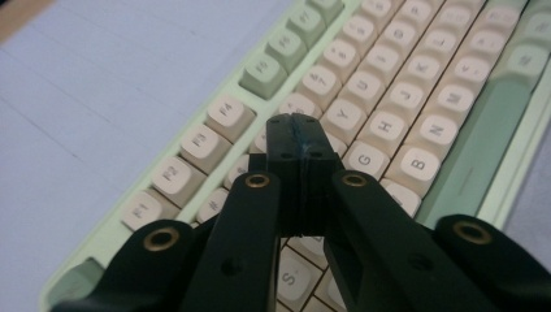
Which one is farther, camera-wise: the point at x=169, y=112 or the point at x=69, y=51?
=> the point at x=69, y=51
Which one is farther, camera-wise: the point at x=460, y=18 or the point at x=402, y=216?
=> the point at x=460, y=18
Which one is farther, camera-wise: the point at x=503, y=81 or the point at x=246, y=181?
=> the point at x=503, y=81
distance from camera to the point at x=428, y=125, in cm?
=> roughly 12.2 centimetres
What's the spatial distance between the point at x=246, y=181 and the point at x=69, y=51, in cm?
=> roughly 23.5 centimetres
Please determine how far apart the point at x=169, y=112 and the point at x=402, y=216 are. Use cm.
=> roughly 16.1 centimetres
